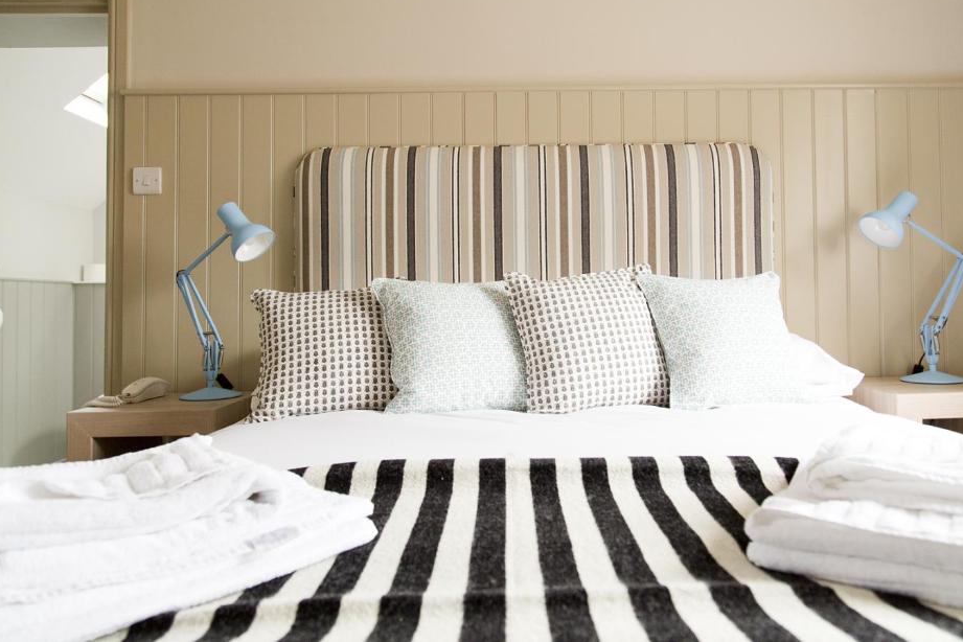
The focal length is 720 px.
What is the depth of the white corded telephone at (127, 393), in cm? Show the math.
Edge pixels: (83, 406), (168, 383)
Physical size across the line of sight ≈ 26.8 cm
Apparent size = √((168 − 83)² + (406 − 383)²) = 88 px
Depth = focal length × physical size ÷ apparent size = 720 × 26.8 ÷ 88 = 219.3 cm
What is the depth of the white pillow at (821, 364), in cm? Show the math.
Edge pixels: (790, 334), (863, 379)
Physical size across the line of sight ≈ 24.9 cm
Apparent size = √((863 − 790)² + (379 − 334)²) = 86 px
Depth = focal length × physical size ÷ apparent size = 720 × 24.9 ÷ 86 = 208.5 cm
